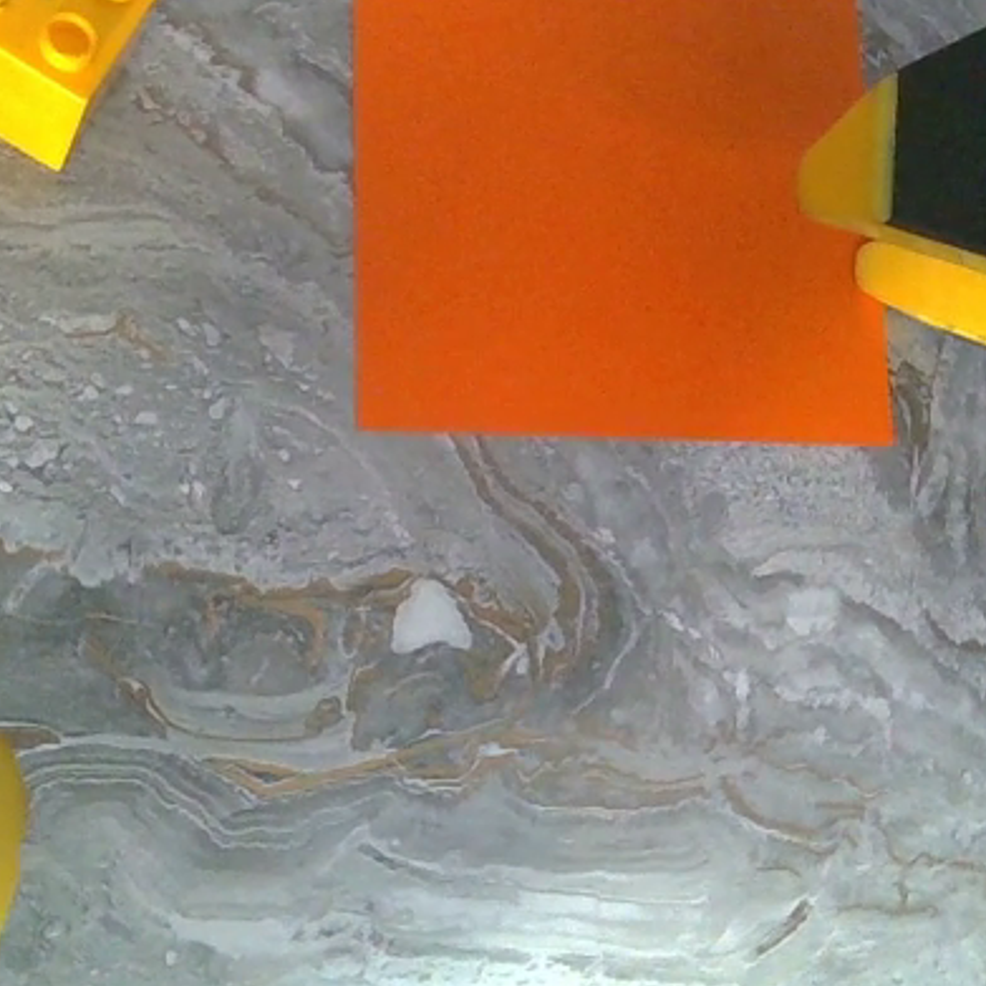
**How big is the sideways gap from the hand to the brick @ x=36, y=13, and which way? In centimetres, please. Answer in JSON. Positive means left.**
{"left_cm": 8.5}

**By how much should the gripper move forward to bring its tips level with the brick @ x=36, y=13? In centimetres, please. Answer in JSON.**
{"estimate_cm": 12.0}

